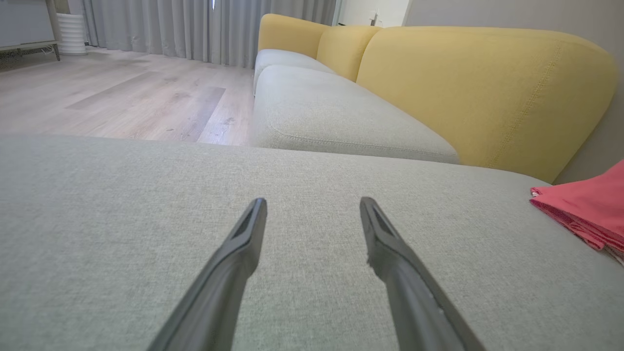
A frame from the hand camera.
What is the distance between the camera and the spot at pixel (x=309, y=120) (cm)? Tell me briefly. 56.6 centimeters.
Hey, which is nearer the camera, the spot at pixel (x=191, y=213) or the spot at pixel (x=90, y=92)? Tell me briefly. The spot at pixel (x=191, y=213), by the look of it.
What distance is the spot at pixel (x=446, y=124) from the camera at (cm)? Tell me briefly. 75.3 centimeters, roughly.
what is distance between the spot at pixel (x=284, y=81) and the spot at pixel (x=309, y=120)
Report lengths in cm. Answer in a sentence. It comes to 43.7 centimeters.
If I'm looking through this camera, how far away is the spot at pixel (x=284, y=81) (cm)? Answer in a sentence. It's about 91.3 centimeters away.
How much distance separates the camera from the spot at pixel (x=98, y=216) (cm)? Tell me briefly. Estimated at 17.1 centimeters.
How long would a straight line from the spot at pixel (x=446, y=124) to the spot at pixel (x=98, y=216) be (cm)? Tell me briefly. roughly 85.7 centimeters
